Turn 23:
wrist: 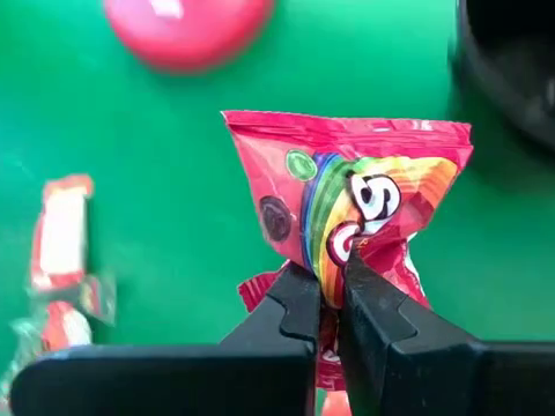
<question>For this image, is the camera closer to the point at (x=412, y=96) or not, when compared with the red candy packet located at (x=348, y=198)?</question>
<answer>No.</answer>
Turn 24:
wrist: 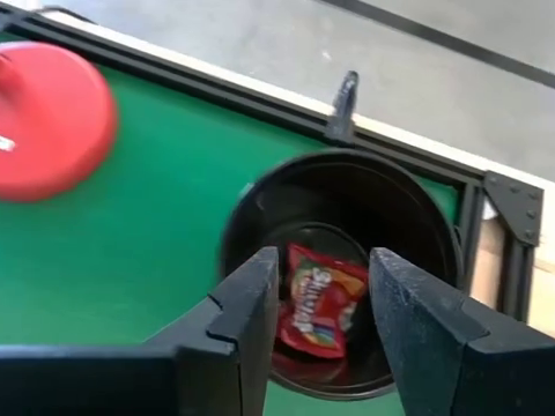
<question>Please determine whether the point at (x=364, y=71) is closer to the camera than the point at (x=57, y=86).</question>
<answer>No.</answer>
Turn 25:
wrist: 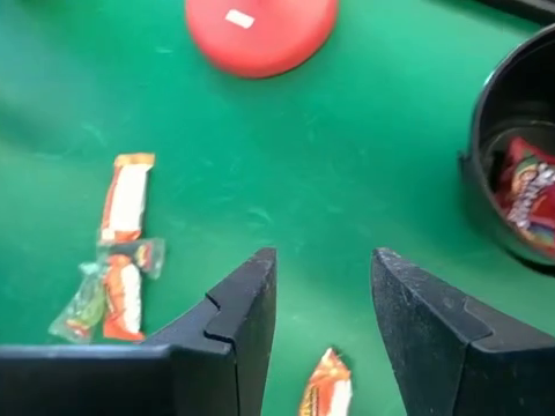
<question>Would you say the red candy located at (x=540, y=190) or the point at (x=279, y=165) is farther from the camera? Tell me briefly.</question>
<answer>The point at (x=279, y=165) is more distant.</answer>
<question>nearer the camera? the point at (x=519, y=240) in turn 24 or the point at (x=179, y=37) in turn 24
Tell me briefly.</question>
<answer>The point at (x=519, y=240) in turn 24 sits closer.</answer>
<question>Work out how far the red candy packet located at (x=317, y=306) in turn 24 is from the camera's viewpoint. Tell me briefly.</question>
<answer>Looks like 29.5 centimetres.</answer>
